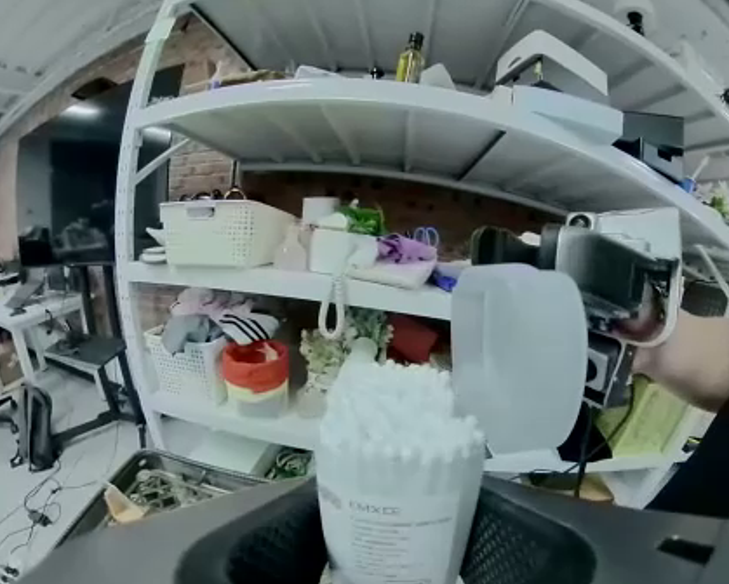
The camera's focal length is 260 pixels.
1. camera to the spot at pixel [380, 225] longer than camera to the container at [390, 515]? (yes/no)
yes
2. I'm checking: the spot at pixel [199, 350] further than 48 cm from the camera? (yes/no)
yes
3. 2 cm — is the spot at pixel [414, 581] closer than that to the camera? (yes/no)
no
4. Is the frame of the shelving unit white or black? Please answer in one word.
White
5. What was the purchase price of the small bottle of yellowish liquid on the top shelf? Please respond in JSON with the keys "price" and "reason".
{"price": null, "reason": "The price of the bottle cannot be determined from the photo."}
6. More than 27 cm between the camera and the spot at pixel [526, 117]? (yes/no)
yes
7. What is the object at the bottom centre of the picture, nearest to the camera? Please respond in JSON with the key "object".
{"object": "a container filled with white cotton swabs"}
